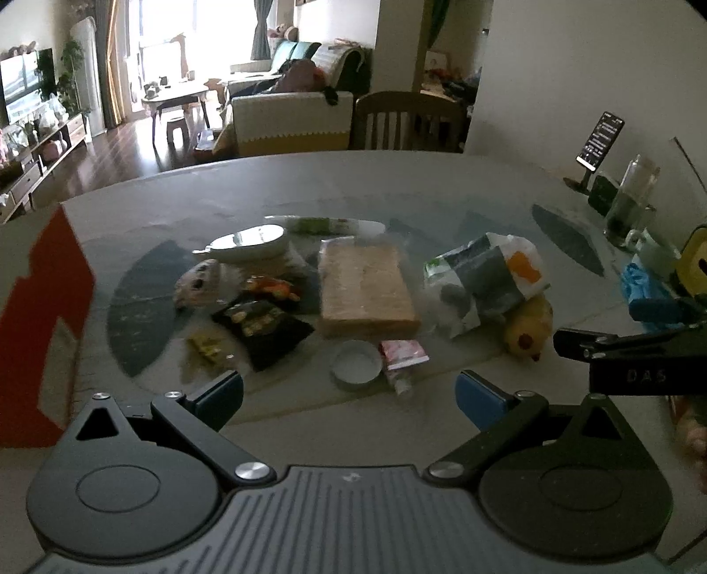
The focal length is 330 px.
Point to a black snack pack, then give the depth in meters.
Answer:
[260, 327], 0.248 meters

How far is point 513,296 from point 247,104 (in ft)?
5.78

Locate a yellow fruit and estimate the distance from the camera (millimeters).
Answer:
[528,330], 251 millimeters

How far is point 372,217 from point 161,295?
0.885 feet

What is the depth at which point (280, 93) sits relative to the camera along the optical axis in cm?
161.3

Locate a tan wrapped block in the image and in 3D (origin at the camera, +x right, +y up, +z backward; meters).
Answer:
[367,290], at (0.014, 0.003, -0.284)

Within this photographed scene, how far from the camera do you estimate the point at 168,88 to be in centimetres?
268.1

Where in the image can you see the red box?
(43, 327)

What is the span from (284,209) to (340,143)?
5.345 feet

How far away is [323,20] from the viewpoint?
88.86 inches

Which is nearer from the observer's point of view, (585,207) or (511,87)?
(585,207)

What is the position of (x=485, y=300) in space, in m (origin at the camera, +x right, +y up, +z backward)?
(0.115, -0.006, -0.267)

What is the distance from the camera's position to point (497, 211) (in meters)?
0.47

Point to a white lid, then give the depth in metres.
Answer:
(356,366), 0.249 metres

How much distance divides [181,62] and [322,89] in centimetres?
303.8

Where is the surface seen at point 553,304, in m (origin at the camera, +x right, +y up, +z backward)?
(0.234, -0.012, -0.329)

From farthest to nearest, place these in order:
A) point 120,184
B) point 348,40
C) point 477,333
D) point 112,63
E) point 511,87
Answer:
point 112,63 > point 348,40 > point 511,87 > point 120,184 > point 477,333

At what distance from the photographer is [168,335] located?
0.859ft

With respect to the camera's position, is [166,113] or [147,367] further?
[166,113]

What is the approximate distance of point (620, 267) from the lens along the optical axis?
0.41 metres

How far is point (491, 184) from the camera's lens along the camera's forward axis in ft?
1.77

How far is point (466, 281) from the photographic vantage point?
0.27 m

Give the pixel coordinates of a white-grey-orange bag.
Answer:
(485,273)
